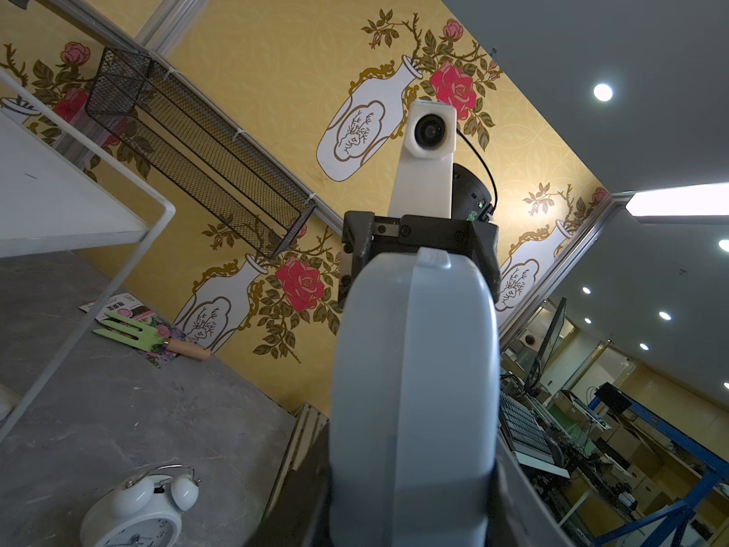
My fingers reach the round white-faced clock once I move 0.268 m to the left, 0.264 m down and 0.105 m forward.
